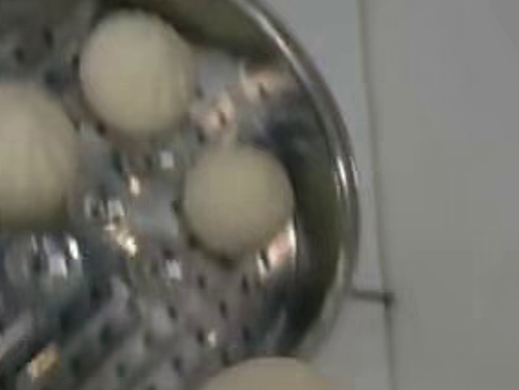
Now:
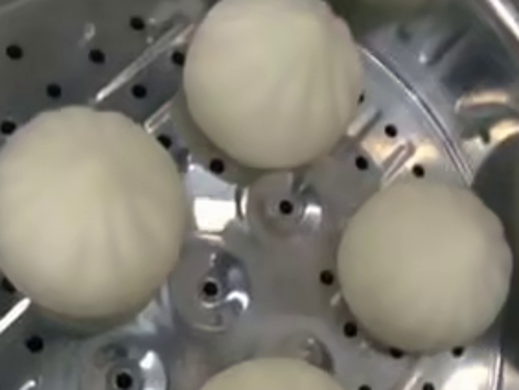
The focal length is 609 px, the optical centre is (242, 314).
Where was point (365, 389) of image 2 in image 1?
[202, 282]
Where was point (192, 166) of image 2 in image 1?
[84, 130]
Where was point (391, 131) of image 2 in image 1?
[221, 116]
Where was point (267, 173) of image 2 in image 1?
[136, 137]
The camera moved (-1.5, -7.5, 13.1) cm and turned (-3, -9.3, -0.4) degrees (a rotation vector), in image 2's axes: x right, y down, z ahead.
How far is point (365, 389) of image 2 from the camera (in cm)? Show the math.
Match in image 1: (202, 282)
Lens distortion: small
With the camera's turn undone = (202, 282) rotated by (3, 9.3, 0.4) degrees = (301, 250)
Parallax in y = 250 − 389 = -139 px
Pixels from centre = 250 − 314 = -64 px
Depth = (focal length × move down − pixels from centre × move ahead) / parallax = (609 × (-7.5) − (-64) × 13.1) / (-139) = (-4567.5 − (-838.4)) / (-139) = -3729.1 / (-139) = 26.8 cm
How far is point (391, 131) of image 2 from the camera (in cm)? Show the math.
Match in image 1: (221, 116)
Lens distortion: small
With the camera's turn undone = (221, 116) rotated by (3, 9.3, 0.4) degrees = (322, 79)
Parallax in x = 322 − 391 = -69 px
Pixels from centre = 322 − 242 = 80 px
Depth = (focal length × move right − pixels from centre × move ahead) / parallax = (609 × (-1.5) − 80 × 13.1) / (-69) = (-913.5 − 1048) / (-69) = -1961.5 / (-69) = 28.4 cm
